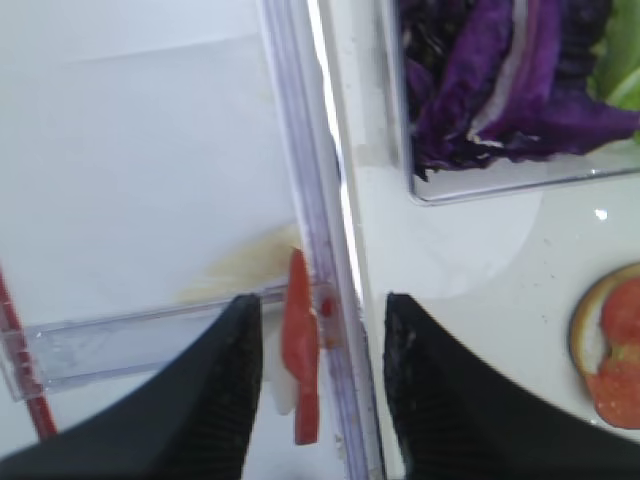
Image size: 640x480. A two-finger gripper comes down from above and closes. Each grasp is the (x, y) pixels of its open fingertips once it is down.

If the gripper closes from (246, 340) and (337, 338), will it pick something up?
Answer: Yes

